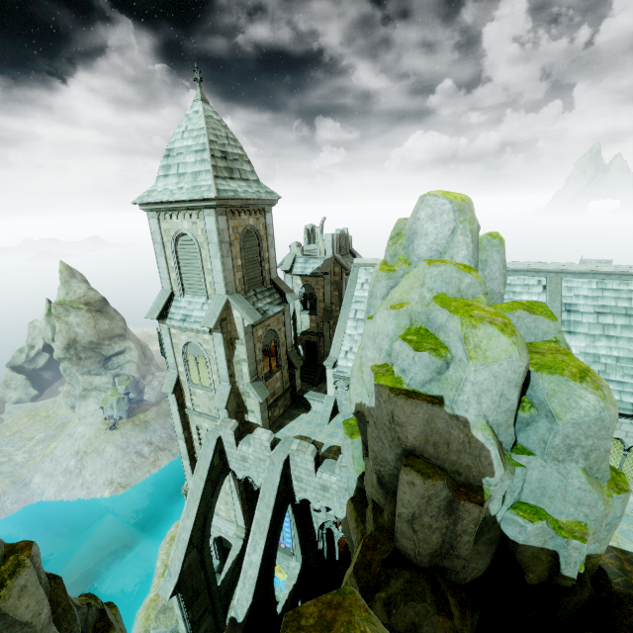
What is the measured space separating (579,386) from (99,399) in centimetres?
7239

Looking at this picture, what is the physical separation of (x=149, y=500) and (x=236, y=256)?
52.8 metres

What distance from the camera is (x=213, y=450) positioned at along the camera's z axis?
56.1 ft

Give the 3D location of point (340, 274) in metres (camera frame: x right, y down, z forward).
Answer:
(2.26, -3.92, 29.52)

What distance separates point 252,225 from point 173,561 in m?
18.1

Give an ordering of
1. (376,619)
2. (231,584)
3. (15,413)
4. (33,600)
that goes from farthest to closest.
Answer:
(15,413), (231,584), (376,619), (33,600)

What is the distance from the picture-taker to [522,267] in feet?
62.3

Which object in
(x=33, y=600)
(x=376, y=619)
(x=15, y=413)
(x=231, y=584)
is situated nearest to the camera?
(x=33, y=600)

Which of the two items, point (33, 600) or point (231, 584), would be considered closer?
point (33, 600)

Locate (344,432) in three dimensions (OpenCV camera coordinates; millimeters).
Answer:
(1243, 5123, 13953)

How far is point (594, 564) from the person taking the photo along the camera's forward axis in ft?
33.8

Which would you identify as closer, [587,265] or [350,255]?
[587,265]

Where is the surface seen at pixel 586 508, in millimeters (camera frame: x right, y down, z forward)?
(7225, 5157, 8484)

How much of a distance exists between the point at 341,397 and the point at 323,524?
7.27 meters

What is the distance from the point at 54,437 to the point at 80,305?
2561cm

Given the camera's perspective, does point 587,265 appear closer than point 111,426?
Yes

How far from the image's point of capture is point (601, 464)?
8.48 metres

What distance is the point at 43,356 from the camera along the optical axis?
7138 centimetres

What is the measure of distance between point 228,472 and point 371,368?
1323 centimetres

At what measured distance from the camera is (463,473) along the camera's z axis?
318 inches

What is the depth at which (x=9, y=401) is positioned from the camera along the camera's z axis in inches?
2645

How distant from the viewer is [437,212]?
1120 cm

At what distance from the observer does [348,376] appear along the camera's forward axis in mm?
19984
